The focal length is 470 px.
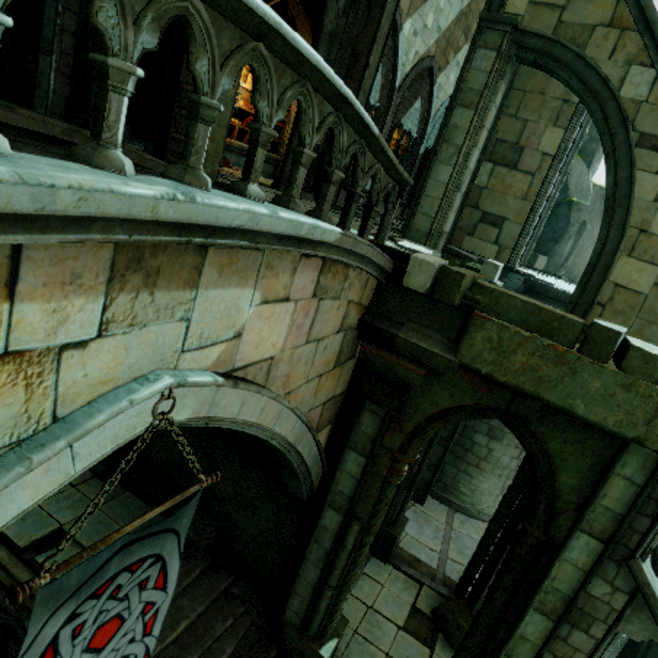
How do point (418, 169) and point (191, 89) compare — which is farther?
point (418, 169)

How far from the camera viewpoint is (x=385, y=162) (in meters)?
5.96

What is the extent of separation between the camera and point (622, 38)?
27.8ft

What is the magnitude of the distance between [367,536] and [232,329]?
5362 millimetres

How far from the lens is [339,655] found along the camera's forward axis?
947 cm

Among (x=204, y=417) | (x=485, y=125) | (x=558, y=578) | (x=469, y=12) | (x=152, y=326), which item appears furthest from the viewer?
(x=469, y=12)

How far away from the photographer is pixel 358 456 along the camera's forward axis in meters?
7.58

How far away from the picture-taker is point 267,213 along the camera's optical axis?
3576mm

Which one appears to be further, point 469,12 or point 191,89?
point 469,12

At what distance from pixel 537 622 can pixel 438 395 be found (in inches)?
140

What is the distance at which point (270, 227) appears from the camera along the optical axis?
3.67 metres

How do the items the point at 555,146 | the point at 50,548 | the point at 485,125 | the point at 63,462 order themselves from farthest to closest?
the point at 555,146 → the point at 485,125 → the point at 50,548 → the point at 63,462

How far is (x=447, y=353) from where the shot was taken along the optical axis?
6570 millimetres

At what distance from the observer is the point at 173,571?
15.7 feet

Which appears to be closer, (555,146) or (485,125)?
(485,125)

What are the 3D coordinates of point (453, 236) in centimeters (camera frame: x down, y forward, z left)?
(-285, 1440, -387)

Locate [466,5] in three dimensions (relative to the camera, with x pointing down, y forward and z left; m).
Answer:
(-11.67, 16.86, -4.97)

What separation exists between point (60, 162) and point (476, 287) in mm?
5206

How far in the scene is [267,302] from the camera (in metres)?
4.50

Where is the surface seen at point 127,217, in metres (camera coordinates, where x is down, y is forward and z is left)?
(-0.59, 2.50, 1.07)

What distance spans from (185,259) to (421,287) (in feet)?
12.9

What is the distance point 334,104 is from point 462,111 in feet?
21.4

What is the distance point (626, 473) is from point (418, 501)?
10216 mm
